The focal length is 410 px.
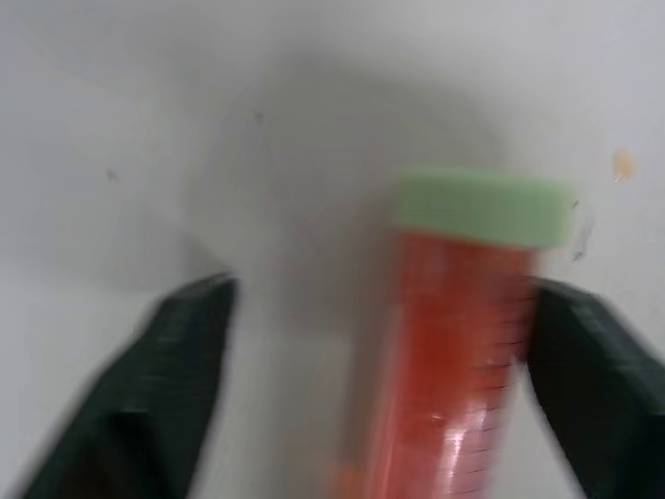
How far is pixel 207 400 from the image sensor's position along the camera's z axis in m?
0.079

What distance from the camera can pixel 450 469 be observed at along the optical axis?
0.087 metres

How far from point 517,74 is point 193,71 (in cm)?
7.5

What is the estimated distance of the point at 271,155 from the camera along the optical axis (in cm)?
9.7

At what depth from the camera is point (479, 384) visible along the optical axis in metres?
0.083

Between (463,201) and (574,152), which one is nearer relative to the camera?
(463,201)

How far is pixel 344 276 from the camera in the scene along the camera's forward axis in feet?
0.332

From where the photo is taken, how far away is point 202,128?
0.313 feet

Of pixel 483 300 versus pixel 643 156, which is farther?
pixel 643 156

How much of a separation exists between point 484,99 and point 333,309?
62mm

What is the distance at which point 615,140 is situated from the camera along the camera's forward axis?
0.100 metres

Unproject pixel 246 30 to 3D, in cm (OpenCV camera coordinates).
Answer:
(-1.9, -5.0, 9.2)

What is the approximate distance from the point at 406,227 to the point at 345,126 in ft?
0.091

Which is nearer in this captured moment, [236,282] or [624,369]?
[624,369]

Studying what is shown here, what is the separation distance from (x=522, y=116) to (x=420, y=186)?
0.117ft

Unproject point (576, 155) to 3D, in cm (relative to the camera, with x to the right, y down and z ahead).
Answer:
(6.0, -2.4, 9.9)

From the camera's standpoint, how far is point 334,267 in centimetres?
10.1
